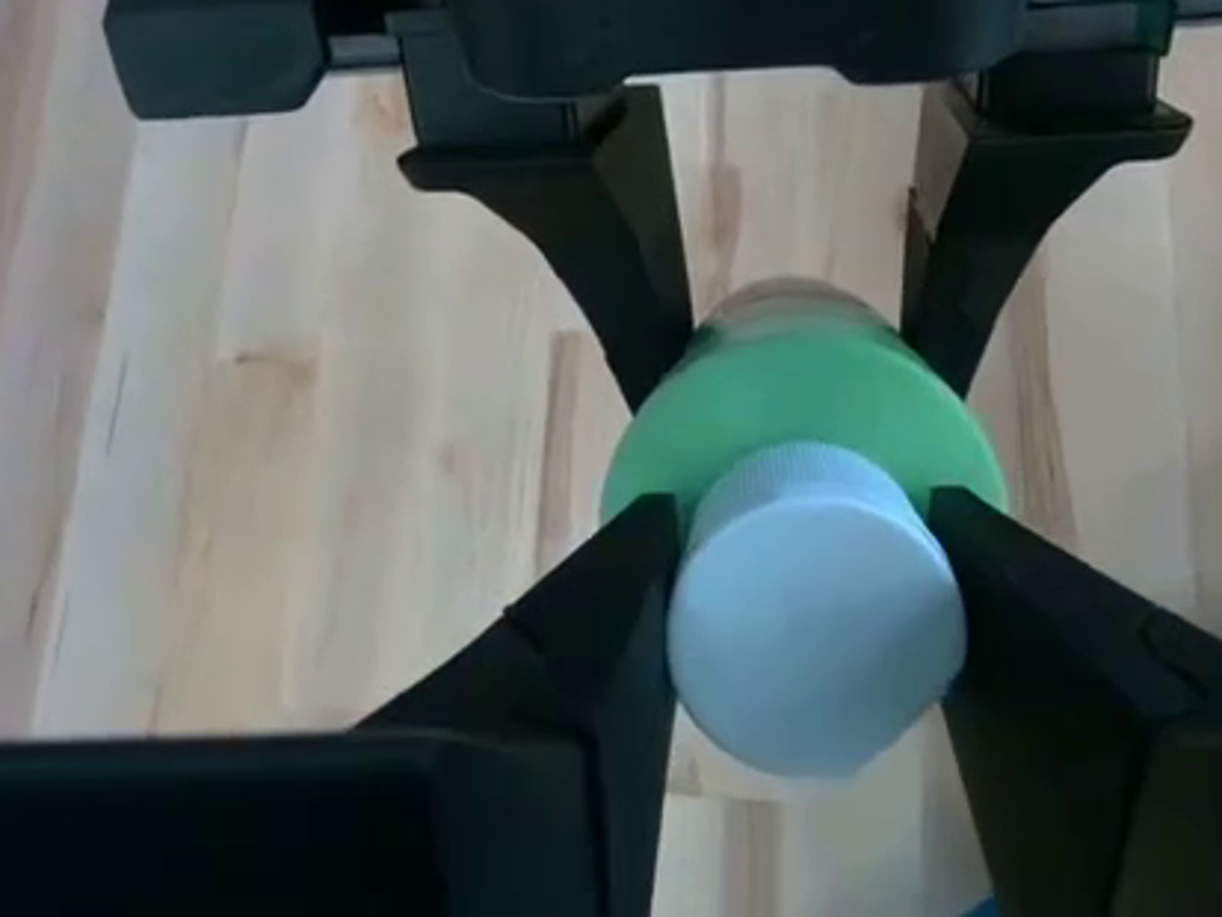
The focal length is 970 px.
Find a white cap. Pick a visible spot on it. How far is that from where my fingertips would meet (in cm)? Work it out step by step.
Where the fingertips would meet: at (823, 547), depth ≈ 10.9 cm
White cap: at (815, 610), depth ≈ 8.9 cm
Ahead = object depth − fingertip depth = 8.9 − 10.9 = -2.0 cm
Right of the fingertips ≈ -0.3 cm
Down from the fingertips ≈ 0.3 cm
Distance = √(ahead² + right² + down²) = √((-2.0)² + (-0.3)² + 0.3²) = 2.0 cm
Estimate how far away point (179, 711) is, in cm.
33.3
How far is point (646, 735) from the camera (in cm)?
8.1
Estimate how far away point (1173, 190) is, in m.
0.34
